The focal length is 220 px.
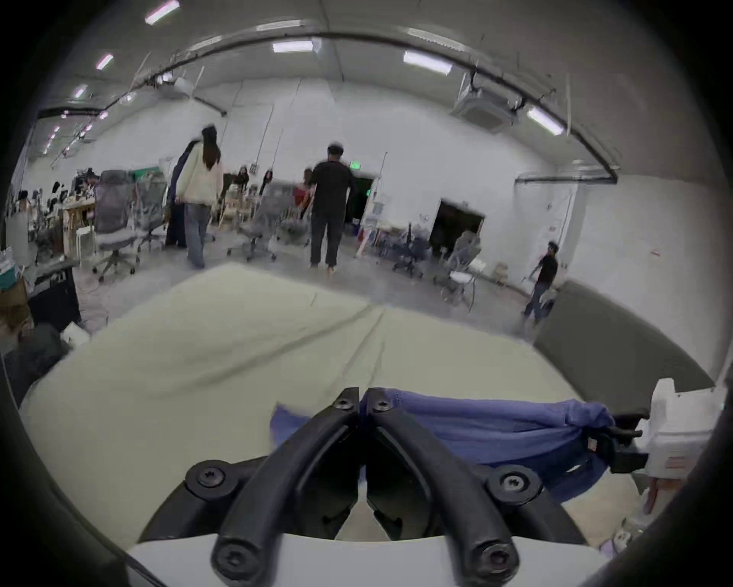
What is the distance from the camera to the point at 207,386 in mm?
383

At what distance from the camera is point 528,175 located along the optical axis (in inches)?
206.53

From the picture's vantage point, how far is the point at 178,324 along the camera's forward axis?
51.4 cm

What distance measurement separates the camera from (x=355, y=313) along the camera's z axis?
933 mm

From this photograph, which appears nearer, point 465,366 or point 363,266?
point 465,366

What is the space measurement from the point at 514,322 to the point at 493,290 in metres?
2.330

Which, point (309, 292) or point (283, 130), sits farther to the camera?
point (283, 130)

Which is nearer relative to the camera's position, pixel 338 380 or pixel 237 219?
pixel 338 380

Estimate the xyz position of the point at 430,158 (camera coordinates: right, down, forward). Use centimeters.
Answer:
(191.7, -408.9, 555.5)

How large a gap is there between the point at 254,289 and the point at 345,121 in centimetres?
675.9

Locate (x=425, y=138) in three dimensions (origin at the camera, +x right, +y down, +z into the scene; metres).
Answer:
(1.758, -4.703, 5.317)

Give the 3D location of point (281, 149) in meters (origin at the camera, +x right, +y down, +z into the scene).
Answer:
(-2.686, -4.545, 5.523)

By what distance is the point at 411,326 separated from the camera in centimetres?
96.4

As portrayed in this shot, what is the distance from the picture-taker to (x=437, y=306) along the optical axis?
9.993ft

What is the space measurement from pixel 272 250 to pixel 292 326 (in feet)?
10.224

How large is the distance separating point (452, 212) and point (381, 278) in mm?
4254

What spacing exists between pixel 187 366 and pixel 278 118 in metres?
7.838

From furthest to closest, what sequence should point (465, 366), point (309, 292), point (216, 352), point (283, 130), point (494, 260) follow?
point (494, 260) > point (283, 130) > point (309, 292) > point (465, 366) > point (216, 352)

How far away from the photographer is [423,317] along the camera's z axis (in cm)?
111.4

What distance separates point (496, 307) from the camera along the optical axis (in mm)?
3947

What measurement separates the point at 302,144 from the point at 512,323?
7188 mm

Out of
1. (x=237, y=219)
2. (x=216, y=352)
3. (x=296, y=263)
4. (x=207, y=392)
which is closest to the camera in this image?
(x=207, y=392)

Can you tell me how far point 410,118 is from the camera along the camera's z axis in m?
5.081
